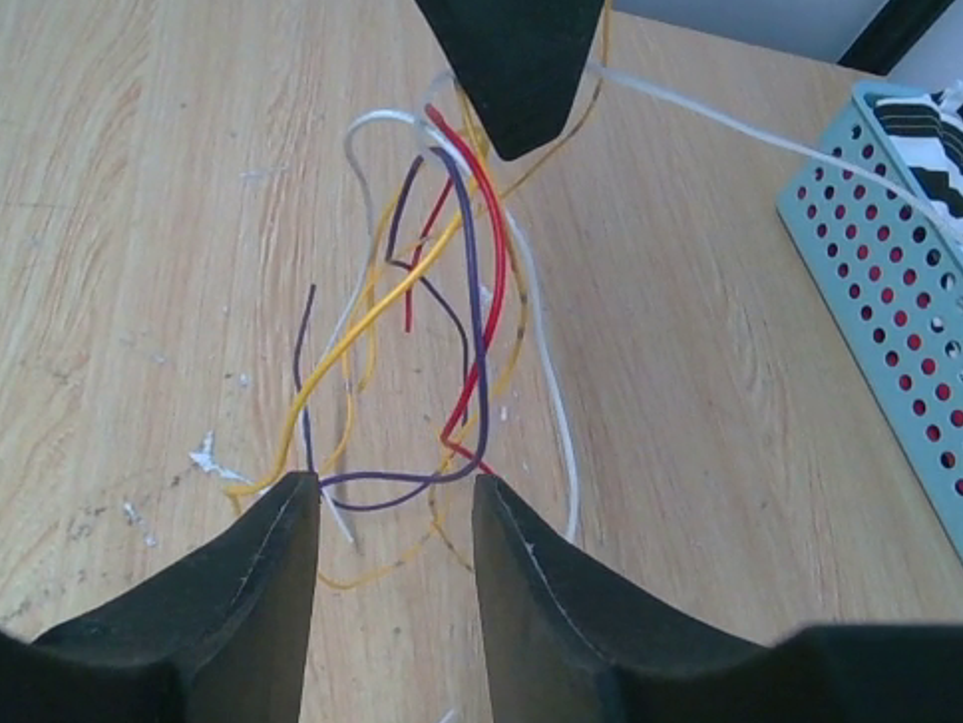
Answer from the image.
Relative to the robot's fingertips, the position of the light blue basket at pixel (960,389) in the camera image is higher.
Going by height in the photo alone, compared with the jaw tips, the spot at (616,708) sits lower.
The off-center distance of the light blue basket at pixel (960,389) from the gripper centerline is 26.7 centimeters right.
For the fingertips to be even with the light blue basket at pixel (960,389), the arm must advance 16.1 centimeters.
